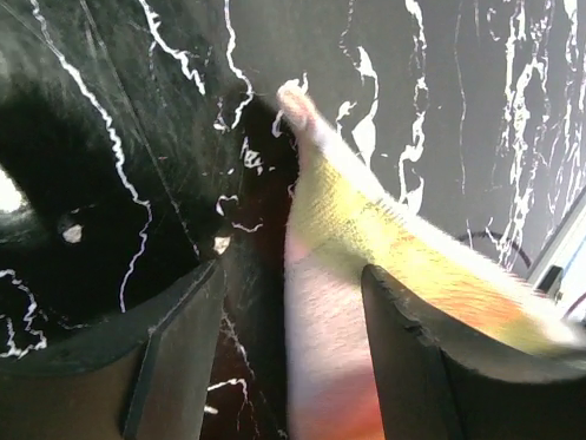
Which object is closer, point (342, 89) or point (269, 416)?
point (342, 89)

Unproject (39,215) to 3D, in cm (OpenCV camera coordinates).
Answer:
(-6.1, -0.1, 10.9)

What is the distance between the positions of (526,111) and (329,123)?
0.214 meters

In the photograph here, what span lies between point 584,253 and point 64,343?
27.16 inches

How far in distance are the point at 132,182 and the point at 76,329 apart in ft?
0.140

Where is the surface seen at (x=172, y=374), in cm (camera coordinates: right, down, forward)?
(-2.5, 3.2, 9.7)

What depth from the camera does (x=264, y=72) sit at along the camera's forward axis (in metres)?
0.146

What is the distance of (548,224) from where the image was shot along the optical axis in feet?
1.475

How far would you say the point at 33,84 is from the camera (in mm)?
101

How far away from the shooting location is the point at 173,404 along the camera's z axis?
9.7 cm

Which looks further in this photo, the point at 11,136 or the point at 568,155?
the point at 568,155

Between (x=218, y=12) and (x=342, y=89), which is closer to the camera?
(x=218, y=12)

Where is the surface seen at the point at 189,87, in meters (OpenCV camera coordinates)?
(-0.029, -0.037, 0.128)

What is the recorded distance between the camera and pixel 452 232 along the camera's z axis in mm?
285

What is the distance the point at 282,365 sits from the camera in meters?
0.196

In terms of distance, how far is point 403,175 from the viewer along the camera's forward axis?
8.83 inches

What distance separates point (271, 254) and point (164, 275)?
0.045 m

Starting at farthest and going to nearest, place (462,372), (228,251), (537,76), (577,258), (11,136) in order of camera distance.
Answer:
(577,258)
(537,76)
(228,251)
(11,136)
(462,372)

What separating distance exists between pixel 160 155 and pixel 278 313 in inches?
3.36

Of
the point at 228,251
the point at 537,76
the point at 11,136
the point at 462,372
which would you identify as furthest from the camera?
the point at 537,76

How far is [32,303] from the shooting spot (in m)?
0.114

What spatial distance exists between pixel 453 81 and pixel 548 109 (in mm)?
169

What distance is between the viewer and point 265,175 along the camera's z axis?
0.159 m
